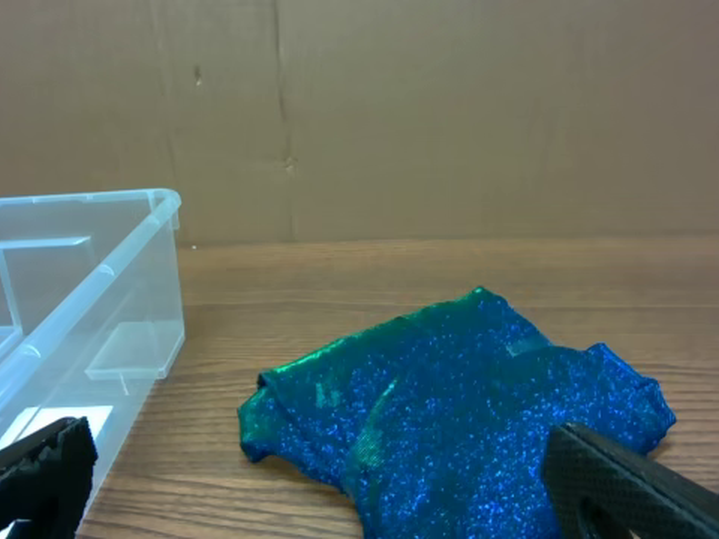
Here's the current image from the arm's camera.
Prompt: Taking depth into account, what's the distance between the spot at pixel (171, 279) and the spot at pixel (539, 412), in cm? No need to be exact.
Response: 29 cm

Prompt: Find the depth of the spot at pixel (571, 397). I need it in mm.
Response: 301 mm

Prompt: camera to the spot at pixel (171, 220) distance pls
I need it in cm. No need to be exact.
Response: 37 cm

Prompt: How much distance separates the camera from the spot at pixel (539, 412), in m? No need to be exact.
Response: 0.29 m

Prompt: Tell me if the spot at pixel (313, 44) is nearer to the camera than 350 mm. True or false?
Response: False

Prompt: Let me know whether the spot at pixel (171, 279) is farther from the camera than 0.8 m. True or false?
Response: False

